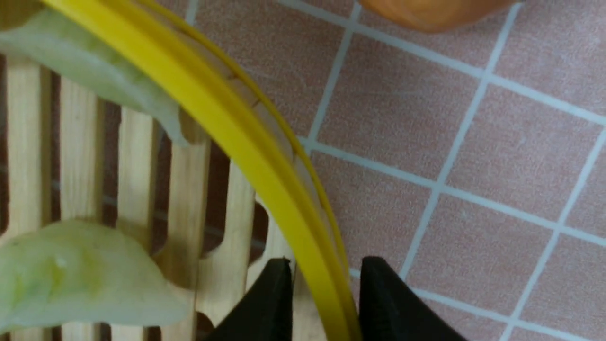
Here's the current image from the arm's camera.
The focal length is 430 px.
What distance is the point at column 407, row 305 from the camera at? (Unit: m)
0.088
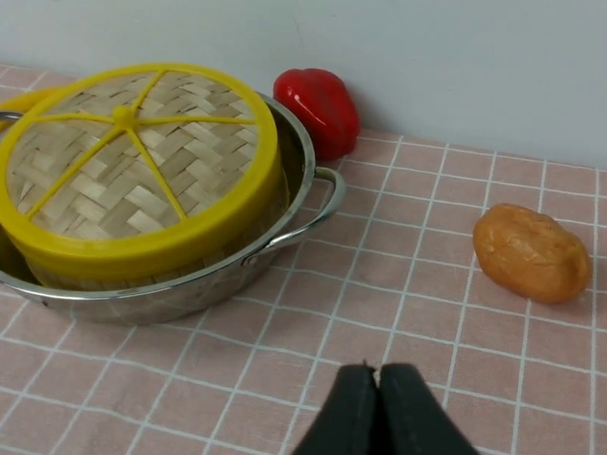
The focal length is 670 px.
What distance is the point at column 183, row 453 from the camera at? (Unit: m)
0.440
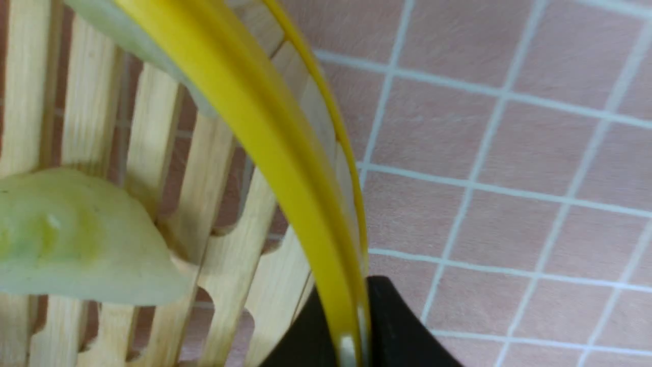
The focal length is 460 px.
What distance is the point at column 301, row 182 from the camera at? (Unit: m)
0.071
